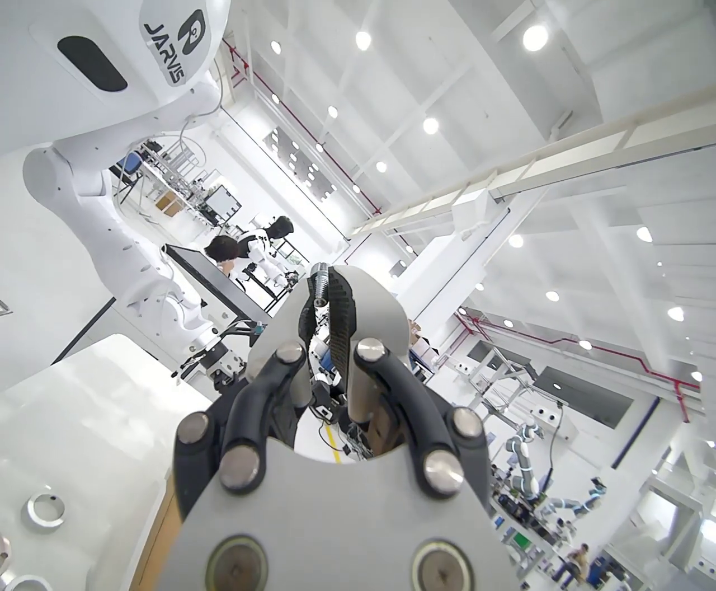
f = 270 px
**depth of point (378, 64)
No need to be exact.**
Around 403 cm.

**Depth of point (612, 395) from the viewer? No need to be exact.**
Point (612, 395) sits about 514 cm away.

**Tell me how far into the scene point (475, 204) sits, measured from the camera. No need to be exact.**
That's 406 cm.

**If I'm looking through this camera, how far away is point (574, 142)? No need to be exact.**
It's 290 cm away.

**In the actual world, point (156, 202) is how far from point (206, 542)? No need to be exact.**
Approximately 663 cm.

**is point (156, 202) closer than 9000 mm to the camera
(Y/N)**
Y

